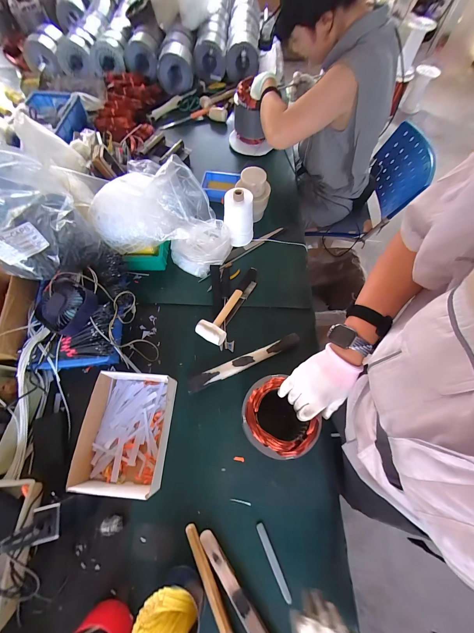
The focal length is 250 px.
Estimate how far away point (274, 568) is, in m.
0.499
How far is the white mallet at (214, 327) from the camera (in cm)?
70.2
